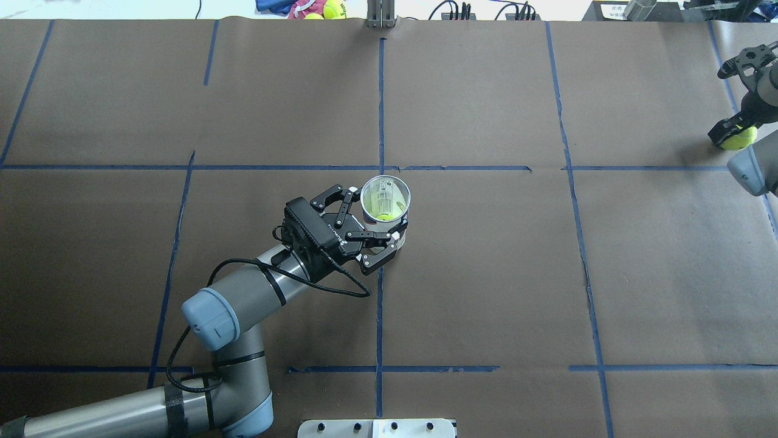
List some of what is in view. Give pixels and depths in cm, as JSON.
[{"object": "aluminium frame post", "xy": [380, 13], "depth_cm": 99.2}, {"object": "pink cloth", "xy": [301, 8], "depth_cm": 115.8}, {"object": "small metal cylinder", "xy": [637, 10], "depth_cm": 107.2}, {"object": "blue cloth", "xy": [278, 8], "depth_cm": 117.7}, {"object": "tennis balls beside cloth", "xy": [332, 9], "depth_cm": 111.3}]
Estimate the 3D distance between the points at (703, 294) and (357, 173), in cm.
71.1
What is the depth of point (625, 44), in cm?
102.1
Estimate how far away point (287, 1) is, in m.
1.166
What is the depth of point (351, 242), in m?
0.621
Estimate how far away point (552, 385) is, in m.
0.748
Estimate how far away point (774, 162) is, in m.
0.644
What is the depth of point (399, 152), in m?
0.911
